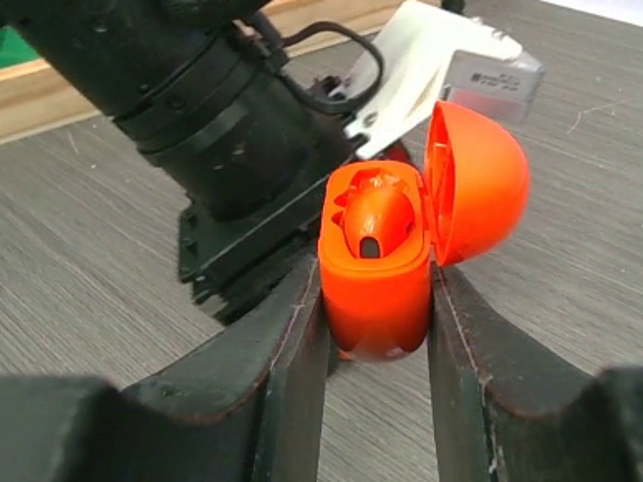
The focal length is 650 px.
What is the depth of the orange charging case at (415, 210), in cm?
11.9
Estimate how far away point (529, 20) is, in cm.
60.0
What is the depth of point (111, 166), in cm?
45.9
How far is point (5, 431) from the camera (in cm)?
3.2
